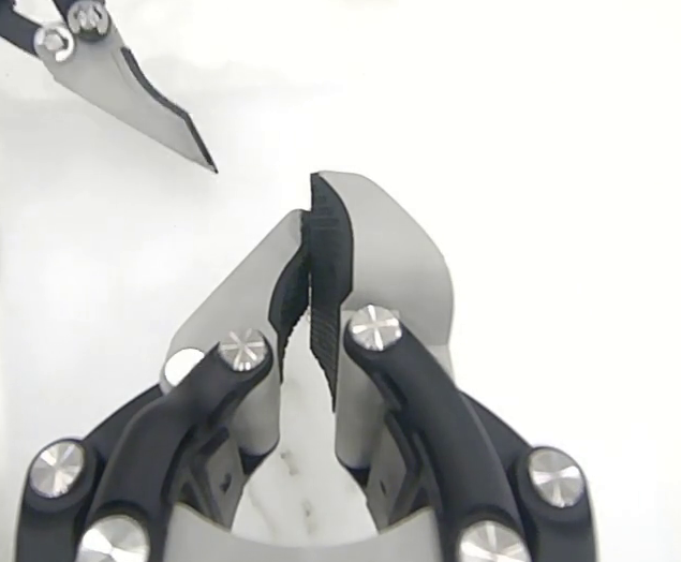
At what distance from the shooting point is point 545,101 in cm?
29.0

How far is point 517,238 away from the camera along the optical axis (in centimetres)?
25.1

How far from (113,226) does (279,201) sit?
0.073 metres

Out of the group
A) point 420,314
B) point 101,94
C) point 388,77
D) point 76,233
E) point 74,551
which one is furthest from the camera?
point 388,77

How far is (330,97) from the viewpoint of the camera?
0.257 metres

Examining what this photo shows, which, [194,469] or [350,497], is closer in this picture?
[194,469]

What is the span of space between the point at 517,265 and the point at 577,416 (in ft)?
0.221

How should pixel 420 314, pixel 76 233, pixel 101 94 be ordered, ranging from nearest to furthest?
pixel 420 314
pixel 101 94
pixel 76 233

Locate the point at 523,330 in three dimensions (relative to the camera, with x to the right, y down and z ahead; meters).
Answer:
(0.081, 0.020, 0.235)

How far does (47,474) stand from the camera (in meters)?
0.072

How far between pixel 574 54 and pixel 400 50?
115 mm

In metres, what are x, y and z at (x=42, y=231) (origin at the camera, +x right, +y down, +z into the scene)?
(-0.121, -0.020, 0.199)

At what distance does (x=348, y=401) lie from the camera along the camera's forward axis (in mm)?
94

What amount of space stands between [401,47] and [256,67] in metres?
0.085

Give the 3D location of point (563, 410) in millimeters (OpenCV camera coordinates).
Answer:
(92, 52, 226)

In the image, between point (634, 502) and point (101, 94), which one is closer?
point (101, 94)

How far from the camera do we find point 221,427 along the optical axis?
7.9 centimetres

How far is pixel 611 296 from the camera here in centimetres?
25.3

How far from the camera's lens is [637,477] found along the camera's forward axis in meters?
0.224

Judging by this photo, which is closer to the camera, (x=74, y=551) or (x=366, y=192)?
(x=74, y=551)

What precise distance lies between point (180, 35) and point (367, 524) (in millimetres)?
240

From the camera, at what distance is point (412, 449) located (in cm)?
8.0

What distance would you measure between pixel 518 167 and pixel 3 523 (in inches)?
10.52
